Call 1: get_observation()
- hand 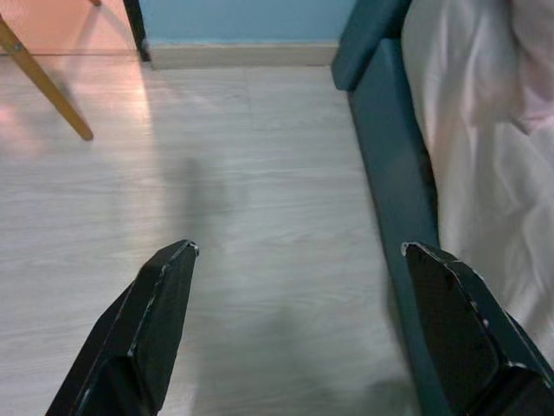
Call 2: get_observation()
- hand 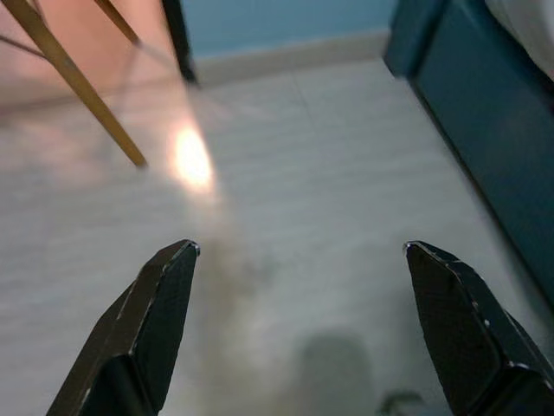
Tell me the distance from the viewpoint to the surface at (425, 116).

roughly 81.5 cm

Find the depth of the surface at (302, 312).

roughly 57.4 cm

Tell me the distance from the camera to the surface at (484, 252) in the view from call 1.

roughly 45.4 cm

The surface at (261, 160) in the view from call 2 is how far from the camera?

roughly 75.9 cm

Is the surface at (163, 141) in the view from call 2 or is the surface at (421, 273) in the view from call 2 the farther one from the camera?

the surface at (163, 141) in the view from call 2

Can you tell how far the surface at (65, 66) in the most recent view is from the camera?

roughly 54.0 cm

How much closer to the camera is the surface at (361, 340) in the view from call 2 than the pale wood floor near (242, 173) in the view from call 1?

28.1 cm

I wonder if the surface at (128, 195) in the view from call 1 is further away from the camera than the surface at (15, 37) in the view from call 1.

yes

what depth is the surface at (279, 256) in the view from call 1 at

roughly 78.1 cm

